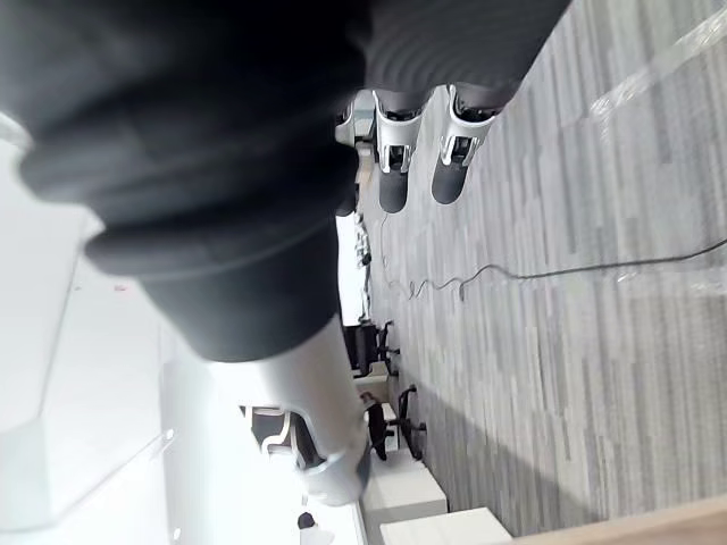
Input: How far from the camera would you say pixel (713, 117) is? (in centimetres) Answer in a sentence.
Output: The range from the camera to pixel (713, 117) is 66.2 centimeters.
Input: Pixel (701, 458) or pixel (265, 240): which one is nearer the camera? Answer in a sentence.
Output: Measured from the camera, the closer of pixel (701, 458) and pixel (265, 240) is pixel (265, 240).
Input: Determine whether pixel (487, 416) is positioned farther from the camera than pixel (293, 153). Yes or no?
Output: yes
Input: depth of pixel (720, 312)
(in centimetres) Answer in a sentence.
Output: The distance between the lens and pixel (720, 312) is 68.0 centimeters.
Input: Depth reading at pixel (683, 82)? (in centimetres) Answer in a sentence.
Output: Along the camera's viewing axis, pixel (683, 82) is 71.1 centimeters out.
